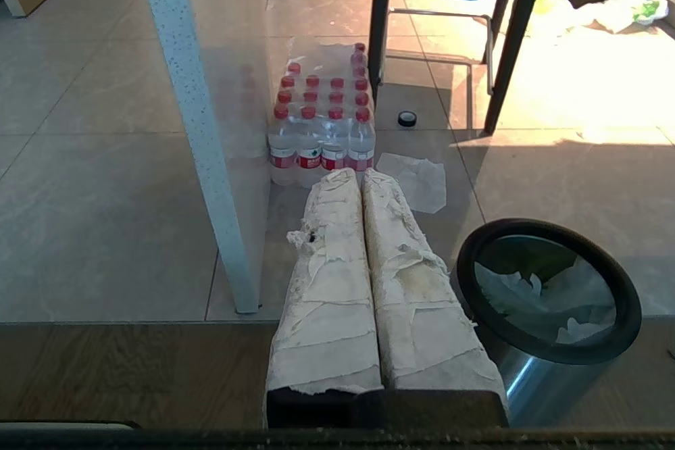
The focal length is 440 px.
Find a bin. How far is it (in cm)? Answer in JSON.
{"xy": [551, 364], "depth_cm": 46.6}
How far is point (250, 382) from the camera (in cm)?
77.2
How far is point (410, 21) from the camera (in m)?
1.830
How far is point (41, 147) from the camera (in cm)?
123.7
